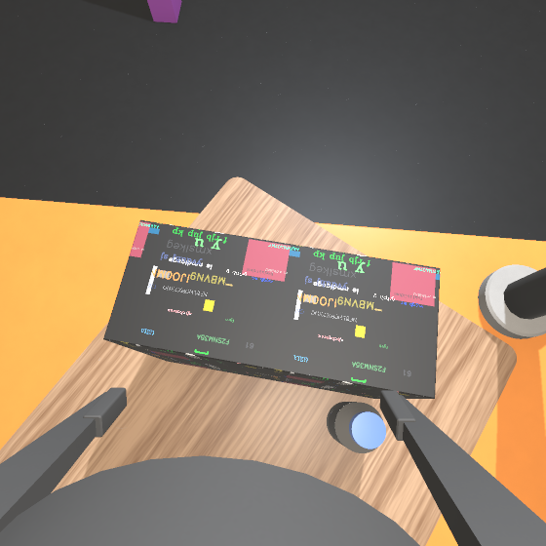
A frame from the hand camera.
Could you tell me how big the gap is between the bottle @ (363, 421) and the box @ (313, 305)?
about 0.008 m
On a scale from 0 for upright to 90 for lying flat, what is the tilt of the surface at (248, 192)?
about 90°
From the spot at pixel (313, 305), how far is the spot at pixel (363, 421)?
about 0.123 m
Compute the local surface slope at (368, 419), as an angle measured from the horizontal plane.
about 0°
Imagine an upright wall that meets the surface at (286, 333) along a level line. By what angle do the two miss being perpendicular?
about 0°
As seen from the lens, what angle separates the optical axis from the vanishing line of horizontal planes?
about 72°
